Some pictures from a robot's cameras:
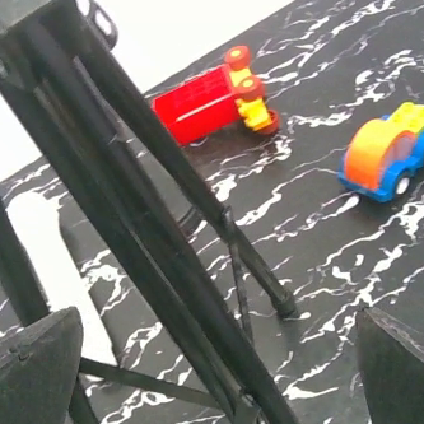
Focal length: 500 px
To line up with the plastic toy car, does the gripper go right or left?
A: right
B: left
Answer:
A
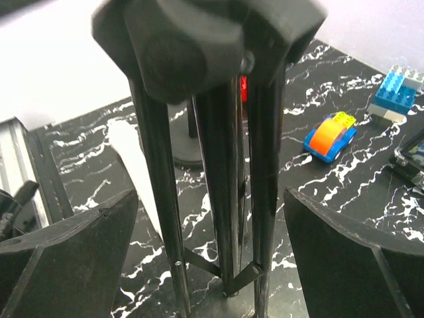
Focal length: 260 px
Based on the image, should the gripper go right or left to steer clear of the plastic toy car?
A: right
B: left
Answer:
B
